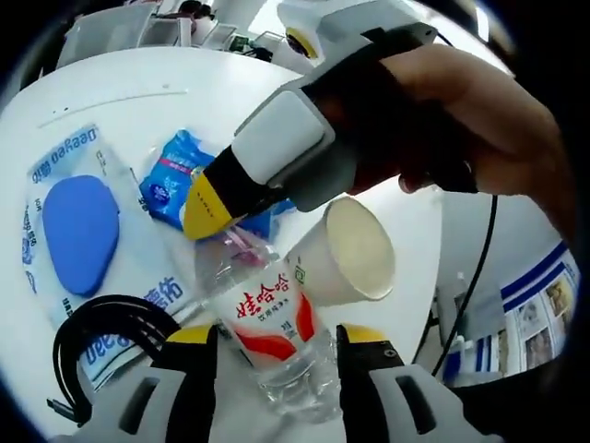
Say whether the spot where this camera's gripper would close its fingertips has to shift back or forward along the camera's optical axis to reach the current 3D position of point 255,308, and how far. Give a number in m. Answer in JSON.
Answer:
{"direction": "back", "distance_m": 0.030}

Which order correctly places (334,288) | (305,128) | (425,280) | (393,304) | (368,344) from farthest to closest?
(425,280)
(393,304)
(334,288)
(368,344)
(305,128)

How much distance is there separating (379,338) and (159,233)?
0.529 feet

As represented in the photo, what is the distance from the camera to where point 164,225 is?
13.7cm

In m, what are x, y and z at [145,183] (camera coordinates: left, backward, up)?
(0.116, -0.127, 0.042)

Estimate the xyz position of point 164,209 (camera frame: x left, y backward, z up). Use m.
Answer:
(0.097, -0.134, 0.021)

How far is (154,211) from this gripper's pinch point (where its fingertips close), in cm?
12.3

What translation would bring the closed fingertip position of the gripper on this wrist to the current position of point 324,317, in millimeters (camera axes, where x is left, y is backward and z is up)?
(-39, -45, -26)

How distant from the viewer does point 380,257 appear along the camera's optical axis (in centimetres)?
11.7

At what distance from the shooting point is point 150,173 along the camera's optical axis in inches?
5.18

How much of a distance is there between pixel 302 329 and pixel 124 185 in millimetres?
172

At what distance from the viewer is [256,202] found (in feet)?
0.256

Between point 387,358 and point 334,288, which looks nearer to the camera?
point 387,358

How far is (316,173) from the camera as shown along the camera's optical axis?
0.074 m

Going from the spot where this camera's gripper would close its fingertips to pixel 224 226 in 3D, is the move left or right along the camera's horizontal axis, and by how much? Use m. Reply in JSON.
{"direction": "left", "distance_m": 0.027}

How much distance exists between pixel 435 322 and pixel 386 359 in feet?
4.959

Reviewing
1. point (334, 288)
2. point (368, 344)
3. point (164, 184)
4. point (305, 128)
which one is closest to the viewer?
point (305, 128)

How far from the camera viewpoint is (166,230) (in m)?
0.136

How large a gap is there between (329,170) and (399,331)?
0.816 ft

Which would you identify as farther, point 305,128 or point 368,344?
point 368,344

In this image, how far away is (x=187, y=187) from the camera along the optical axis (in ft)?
0.487

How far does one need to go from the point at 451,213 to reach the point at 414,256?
5.287 feet

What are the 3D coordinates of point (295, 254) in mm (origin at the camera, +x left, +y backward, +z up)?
(-6, -122, -12)

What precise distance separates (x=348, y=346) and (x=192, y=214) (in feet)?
0.337

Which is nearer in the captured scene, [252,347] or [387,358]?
[387,358]

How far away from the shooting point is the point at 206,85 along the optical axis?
0.286 m

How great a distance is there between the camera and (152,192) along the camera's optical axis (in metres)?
0.130
